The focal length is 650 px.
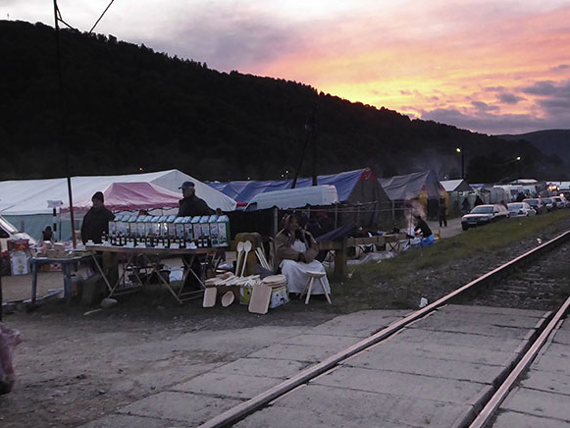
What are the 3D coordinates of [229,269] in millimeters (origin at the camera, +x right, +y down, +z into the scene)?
(-1035, 1037, 12208)

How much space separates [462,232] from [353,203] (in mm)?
9413

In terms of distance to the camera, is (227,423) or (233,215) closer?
(227,423)

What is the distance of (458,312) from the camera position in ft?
32.1

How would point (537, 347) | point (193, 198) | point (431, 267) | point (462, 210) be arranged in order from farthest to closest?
point (462, 210) → point (431, 267) → point (193, 198) → point (537, 347)

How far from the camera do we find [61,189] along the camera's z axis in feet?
85.0

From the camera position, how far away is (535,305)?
10818 mm

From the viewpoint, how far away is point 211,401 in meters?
5.59

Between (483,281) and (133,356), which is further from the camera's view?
(483,281)

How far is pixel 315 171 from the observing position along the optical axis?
24866mm

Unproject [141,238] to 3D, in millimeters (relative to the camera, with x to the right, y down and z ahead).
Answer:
(-2416, 409, 11145)

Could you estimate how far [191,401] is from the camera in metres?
5.65

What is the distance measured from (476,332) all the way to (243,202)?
2113 centimetres

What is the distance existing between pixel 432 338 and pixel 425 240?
578 inches

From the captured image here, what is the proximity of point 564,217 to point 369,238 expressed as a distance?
31554 millimetres

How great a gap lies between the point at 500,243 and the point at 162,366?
61.8ft

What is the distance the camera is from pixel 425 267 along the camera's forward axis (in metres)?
16.1

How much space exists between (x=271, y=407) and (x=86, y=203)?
18241 mm

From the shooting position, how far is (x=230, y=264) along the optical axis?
12.4 meters

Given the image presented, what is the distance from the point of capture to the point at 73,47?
2972 inches

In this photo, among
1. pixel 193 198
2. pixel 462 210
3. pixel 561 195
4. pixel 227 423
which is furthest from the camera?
pixel 561 195

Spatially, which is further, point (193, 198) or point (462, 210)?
point (462, 210)

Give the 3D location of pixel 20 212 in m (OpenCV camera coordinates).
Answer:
(-9.71, -0.05, 24.44)
